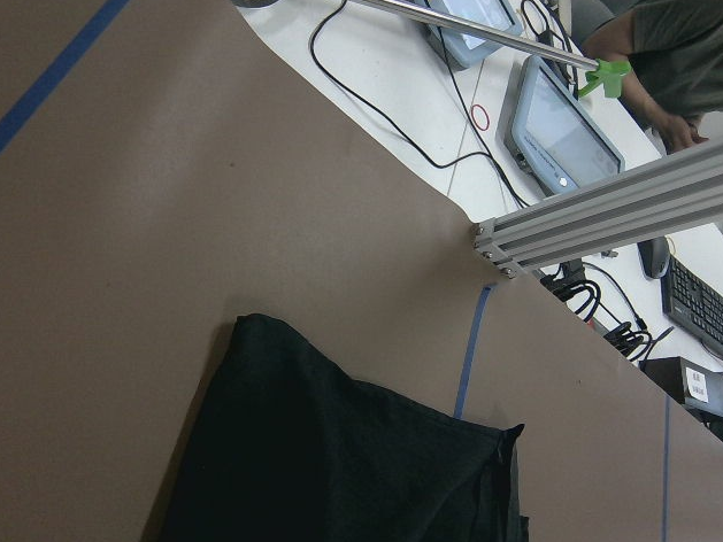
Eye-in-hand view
Q1. State how much farther from the camera the spot at (579, 397) is than the spot at (84, 151). Answer in mm. Use a full sentence.
A1. The additional distance from the camera to the spot at (579, 397), beyond the spot at (84, 151), is 286 mm.

Q2. For the log: distance between the spot at (333, 503) and the spot at (84, 151) in mm? Use a full sentence.
A2. The 3D distance between the spot at (333, 503) and the spot at (84, 151) comes to 284 mm.

Q3. Tell me the distance between the camera and the spot at (171, 175). Answer in mm. Use a full sentence.
A3. The spot at (171, 175) is at a depth of 359 mm.

